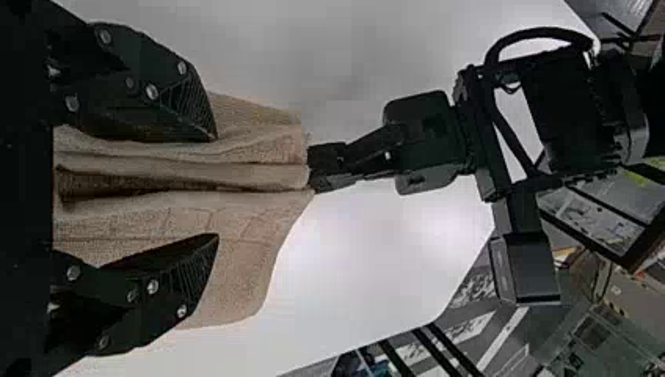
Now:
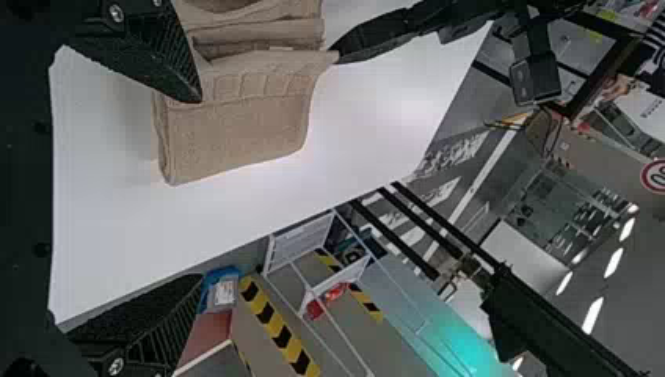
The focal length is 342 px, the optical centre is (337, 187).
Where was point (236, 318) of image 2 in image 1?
out of view
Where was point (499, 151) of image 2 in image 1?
hidden
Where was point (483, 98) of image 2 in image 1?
hidden
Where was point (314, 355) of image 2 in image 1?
out of view
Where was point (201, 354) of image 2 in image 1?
out of view
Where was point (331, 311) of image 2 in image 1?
out of view
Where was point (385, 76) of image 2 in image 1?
[403, 209]
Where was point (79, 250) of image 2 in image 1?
out of view
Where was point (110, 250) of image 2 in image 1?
out of view
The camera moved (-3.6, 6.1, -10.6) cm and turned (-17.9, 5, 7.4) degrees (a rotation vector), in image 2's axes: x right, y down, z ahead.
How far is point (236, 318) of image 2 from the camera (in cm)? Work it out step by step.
Match in image 1: out of view, so can't triangulate
Depth by eye ~ 254.8 cm
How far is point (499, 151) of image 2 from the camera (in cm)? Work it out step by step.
Match in image 1: hidden, so can't triangulate
Depth by eye ~ 535.9 cm
